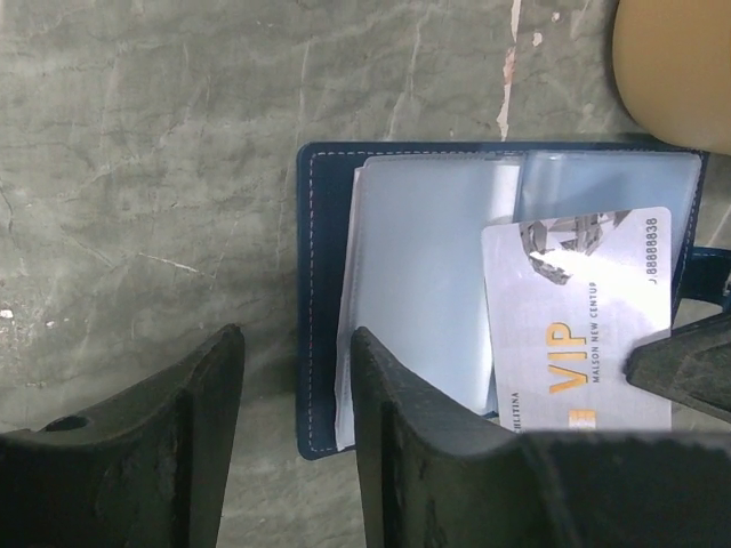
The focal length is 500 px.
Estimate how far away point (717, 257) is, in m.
0.177
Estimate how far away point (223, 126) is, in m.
0.133
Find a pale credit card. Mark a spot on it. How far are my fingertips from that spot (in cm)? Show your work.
Where the fingertips would meet: at (294, 335), depth ~ 14.9 cm
Pale credit card: at (577, 268), depth ~ 16.3 cm
Forward = object depth - fingertip depth = 16.3 - 14.9 = 1.4 cm
Right of the fingertips ~ 9.3 cm
Down from the fingertips ~ -2.0 cm
Distance = sqrt(forward**2 + right**2 + down**2) = sqrt(1.4**2 + 9.3**2 + (-2.0)**2) = 9.6 cm
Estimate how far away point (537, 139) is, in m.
0.163
